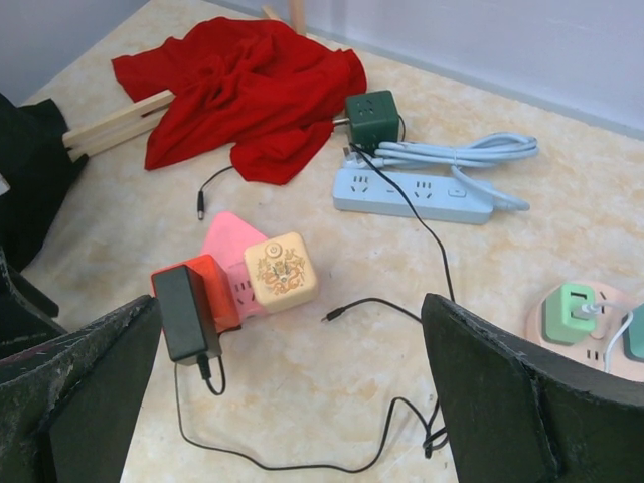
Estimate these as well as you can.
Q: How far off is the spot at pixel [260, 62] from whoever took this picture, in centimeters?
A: 56.9
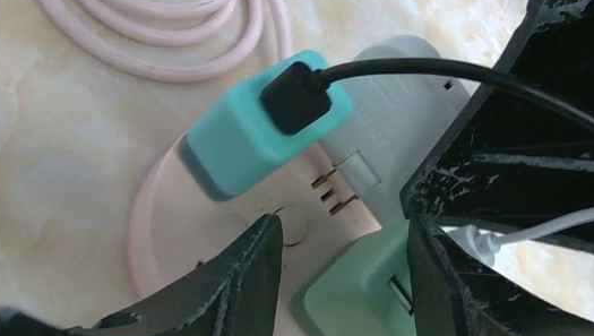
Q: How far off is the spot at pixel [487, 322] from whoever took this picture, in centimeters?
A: 7.0
